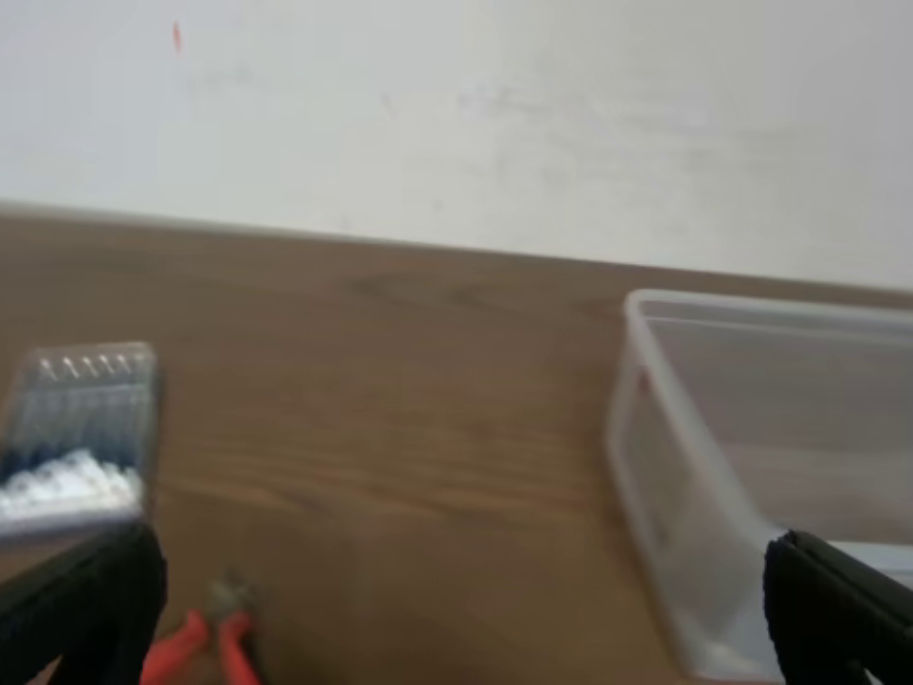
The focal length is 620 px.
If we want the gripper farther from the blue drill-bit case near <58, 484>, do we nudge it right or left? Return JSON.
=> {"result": "right"}
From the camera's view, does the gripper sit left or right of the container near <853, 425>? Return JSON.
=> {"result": "left"}
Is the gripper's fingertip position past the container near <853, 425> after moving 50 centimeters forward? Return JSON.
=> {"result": true}
